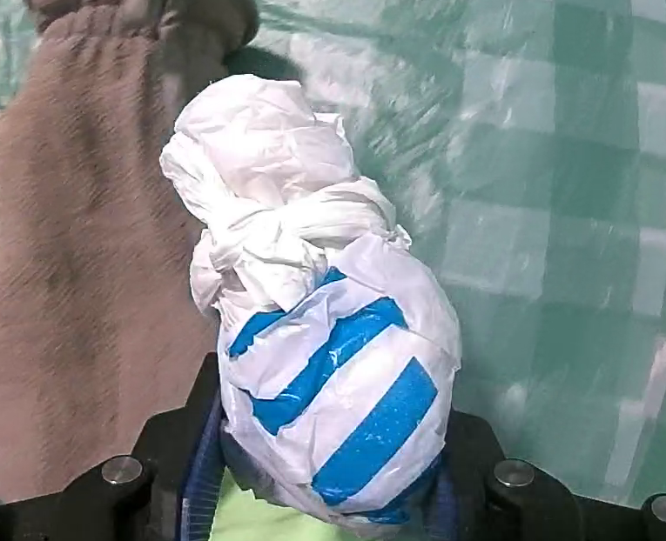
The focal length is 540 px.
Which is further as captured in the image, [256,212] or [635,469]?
[635,469]

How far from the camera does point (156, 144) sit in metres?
0.155

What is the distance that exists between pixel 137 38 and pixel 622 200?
17.4cm

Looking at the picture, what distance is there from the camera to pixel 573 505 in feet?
0.228

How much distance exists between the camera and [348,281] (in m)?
0.089

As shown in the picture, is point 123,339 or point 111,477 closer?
point 111,477

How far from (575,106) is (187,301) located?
15.2 centimetres

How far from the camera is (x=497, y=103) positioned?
0.182m

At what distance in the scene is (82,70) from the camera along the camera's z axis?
151 mm

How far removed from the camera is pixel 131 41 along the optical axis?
0.155m

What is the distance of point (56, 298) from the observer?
0.488 feet

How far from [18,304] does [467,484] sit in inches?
5.38

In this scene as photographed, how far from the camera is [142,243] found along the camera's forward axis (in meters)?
0.159

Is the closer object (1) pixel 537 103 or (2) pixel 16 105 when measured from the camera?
(2) pixel 16 105

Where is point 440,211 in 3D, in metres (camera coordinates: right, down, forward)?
(0.037, -0.020, 0.180)

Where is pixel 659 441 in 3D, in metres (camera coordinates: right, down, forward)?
(0.113, 0.061, 0.155)

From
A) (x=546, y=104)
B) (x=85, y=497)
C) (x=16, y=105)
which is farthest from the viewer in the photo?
(x=546, y=104)

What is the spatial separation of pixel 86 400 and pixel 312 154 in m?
0.109

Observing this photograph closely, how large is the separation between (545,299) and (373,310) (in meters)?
0.105

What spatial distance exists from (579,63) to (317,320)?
158 mm

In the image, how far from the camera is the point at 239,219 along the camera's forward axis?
9.7 centimetres

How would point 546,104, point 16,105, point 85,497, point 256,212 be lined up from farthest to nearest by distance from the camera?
point 546,104, point 16,105, point 256,212, point 85,497

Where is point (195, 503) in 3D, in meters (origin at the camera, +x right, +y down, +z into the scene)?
(-0.021, 0.037, 0.077)
